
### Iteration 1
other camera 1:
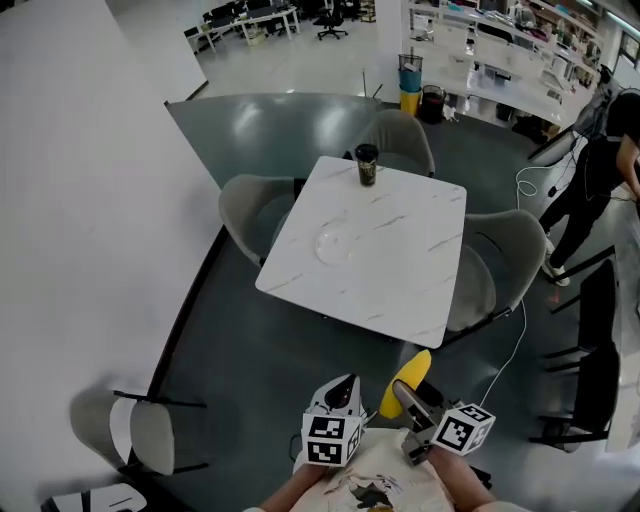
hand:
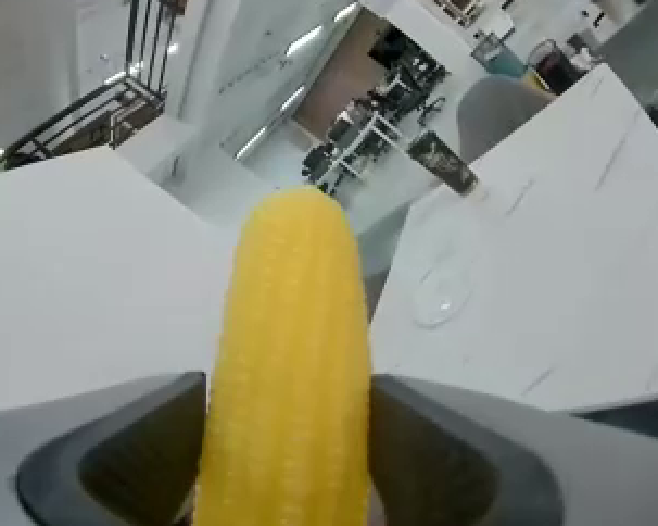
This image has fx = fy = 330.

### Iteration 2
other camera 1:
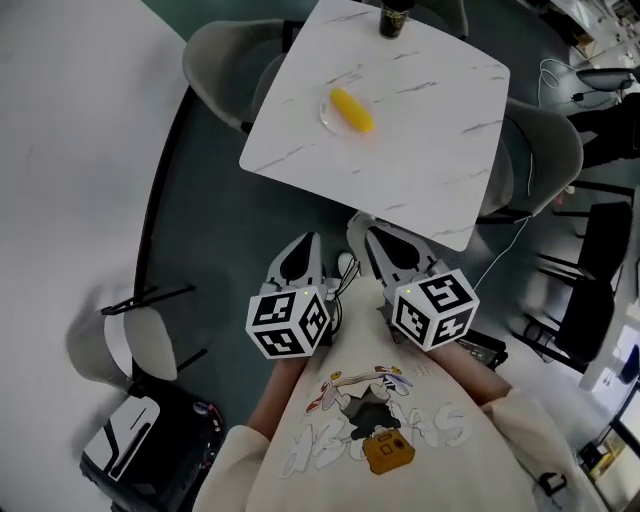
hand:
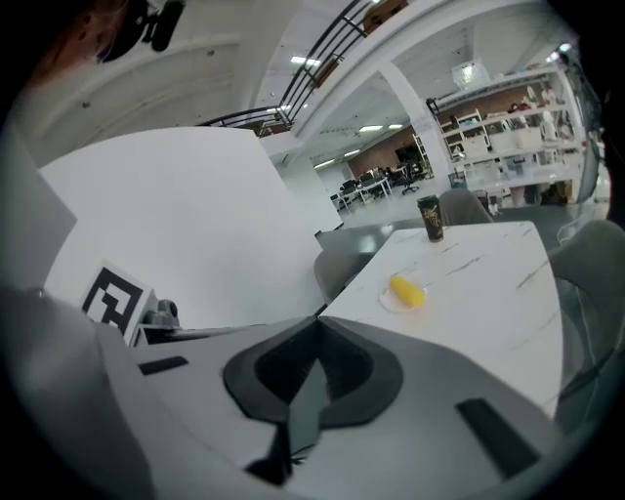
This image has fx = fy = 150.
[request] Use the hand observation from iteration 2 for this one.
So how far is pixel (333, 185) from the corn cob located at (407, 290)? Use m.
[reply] 5.54
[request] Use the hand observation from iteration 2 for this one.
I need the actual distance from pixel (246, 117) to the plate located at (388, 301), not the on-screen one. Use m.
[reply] 4.22
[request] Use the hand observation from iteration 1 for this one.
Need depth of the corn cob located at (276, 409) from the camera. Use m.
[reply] 0.10
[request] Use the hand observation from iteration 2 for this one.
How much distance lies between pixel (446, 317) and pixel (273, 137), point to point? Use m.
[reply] 3.63
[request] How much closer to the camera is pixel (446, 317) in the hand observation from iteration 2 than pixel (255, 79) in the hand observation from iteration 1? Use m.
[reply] 4.01
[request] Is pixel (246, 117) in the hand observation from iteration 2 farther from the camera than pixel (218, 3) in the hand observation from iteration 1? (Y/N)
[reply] Y
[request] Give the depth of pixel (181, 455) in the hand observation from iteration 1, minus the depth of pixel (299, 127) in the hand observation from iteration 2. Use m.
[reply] -2.50
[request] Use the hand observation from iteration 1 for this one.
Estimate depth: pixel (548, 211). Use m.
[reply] 0.53
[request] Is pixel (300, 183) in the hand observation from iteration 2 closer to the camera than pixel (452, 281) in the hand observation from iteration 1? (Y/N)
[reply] N
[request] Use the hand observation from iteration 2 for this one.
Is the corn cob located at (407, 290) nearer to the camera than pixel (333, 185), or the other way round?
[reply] corn cob located at (407, 290)
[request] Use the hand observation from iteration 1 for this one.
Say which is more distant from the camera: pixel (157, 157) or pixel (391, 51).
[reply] pixel (391, 51)
